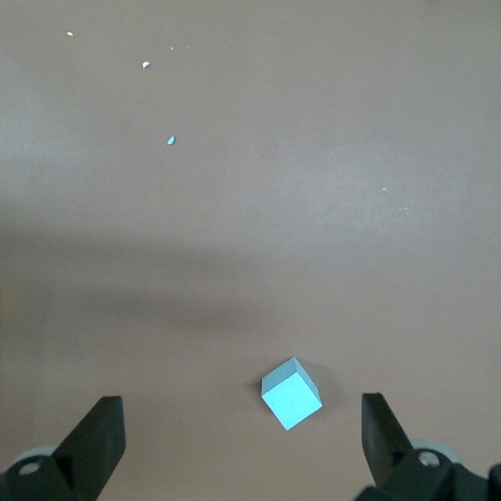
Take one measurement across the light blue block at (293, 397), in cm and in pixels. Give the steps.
Physical size ≈ 7.5 cm
Edge pixels: (274, 371), (307, 417)
Apparent size = √((307 - 274)² + (417 - 371)²) = 57 px
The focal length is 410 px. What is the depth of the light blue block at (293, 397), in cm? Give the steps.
Depth = focal length · physical size / apparent size = 410 · 7.5 / 57 = 53.9 cm
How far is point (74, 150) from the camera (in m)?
0.565
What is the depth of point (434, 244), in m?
0.570
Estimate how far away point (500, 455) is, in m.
0.592
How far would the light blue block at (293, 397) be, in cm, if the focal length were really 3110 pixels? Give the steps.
Depth = focal length · physical size / apparent size = 3110 · 7.5 / 57 = 409.2 cm
